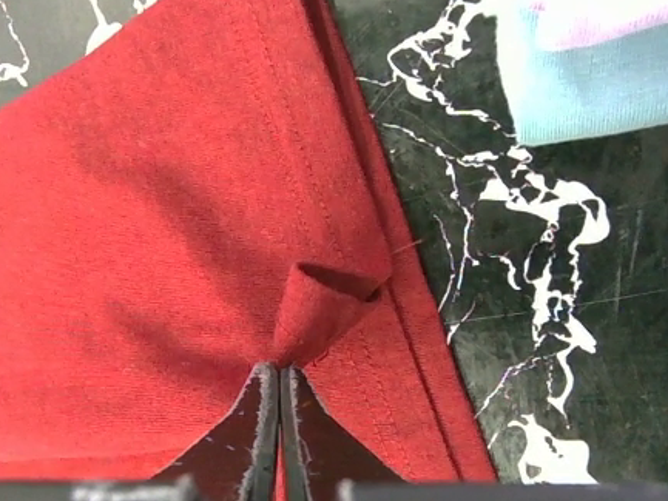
From this vantage point, how far off is pixel (40, 158)? (in centimetres) Digits only.
19.7
Tell me how far into the scene pixel (90, 23) sits, measured from the camera. (in centimetres) Digits only.
19.5
Check: pixel (178, 107) nearer than 13 cm to camera?
No.
Quick one: depth of pixel (224, 352)? (in centimetres) Digits only.
18.6
Could you estimate how far pixel (222, 489) is from the camera? (in centimetres) Digits only.
7.3
Let me know the depth of pixel (116, 309). (in centimetres) Digits only.
19.5
depth from camera for pixel (204, 176)
(in centimetres) Digits only.
18.0
